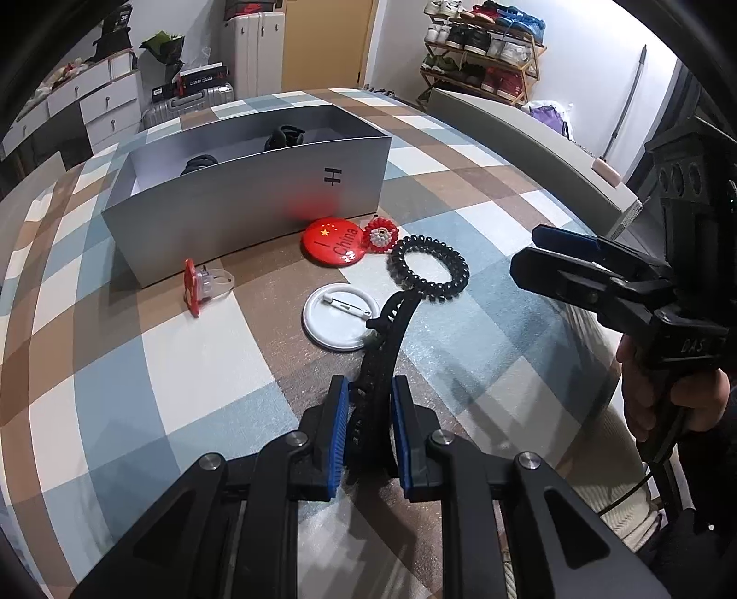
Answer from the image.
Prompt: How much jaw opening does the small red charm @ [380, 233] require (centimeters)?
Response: approximately 2 centimeters

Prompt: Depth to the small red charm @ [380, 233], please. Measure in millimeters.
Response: approximately 176 millimeters

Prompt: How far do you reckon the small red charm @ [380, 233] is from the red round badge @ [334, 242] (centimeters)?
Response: approximately 3 centimeters

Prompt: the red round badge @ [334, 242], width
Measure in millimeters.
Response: approximately 38 millimeters

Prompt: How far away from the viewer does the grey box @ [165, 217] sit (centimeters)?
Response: approximately 12 centimeters

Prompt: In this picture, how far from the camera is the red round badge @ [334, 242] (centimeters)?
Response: approximately 18 centimeters

